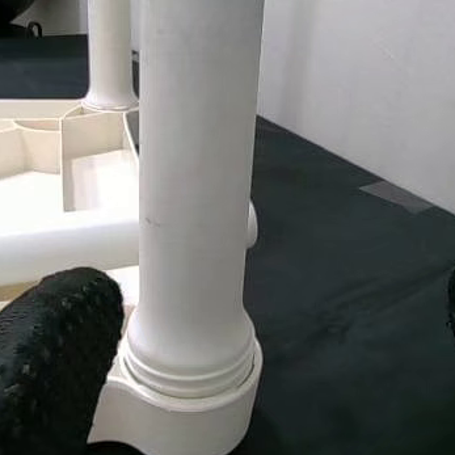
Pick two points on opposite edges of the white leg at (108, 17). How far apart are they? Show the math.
True size ~ 3.3 cm
Opposite edges: (88, 17), (129, 17)
Size in pixels = 129 - 88 = 41 px
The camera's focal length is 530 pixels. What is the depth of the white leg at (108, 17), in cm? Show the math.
Distance from the camera = focal length * true size / size in pixels = 530 * 3.3 / 41 = 42.7 cm
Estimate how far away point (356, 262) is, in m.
0.365
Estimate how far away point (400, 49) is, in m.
0.465
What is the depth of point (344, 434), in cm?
23.4
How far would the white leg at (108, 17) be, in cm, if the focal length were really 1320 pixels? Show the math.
Distance from the camera = focal length * true size / size in pixels = 1320 * 3.3 / 41 = 106.2 cm
